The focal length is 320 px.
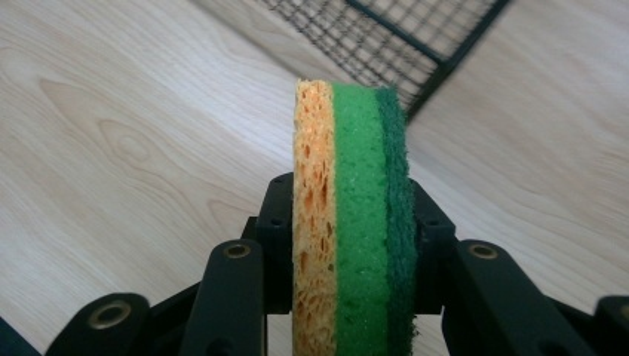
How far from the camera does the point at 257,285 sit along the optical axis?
0.061m

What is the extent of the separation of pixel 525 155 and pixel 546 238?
0.054m

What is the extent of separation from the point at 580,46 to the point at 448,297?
242mm

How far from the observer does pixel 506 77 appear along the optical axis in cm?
21.7

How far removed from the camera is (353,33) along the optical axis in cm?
22.6

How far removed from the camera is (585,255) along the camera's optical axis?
0.197 m

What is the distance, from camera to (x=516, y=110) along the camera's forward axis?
213mm

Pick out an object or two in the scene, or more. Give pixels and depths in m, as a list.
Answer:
- sponge [349, 206]: 0.067 m

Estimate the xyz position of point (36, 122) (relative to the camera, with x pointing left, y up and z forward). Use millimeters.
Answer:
(195, 39, 225)

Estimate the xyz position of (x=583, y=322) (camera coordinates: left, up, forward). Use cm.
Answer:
(-5.2, -2.8, 6.1)

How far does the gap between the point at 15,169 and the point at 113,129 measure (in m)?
0.072

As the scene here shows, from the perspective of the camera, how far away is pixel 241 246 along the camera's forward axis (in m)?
0.074

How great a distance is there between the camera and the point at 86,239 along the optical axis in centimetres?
21.0

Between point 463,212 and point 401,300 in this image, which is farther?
point 463,212

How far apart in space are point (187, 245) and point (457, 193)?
0.176 meters

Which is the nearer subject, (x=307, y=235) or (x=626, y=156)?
(x=307, y=235)

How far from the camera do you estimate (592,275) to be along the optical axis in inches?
7.66

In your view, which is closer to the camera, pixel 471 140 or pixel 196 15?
pixel 471 140
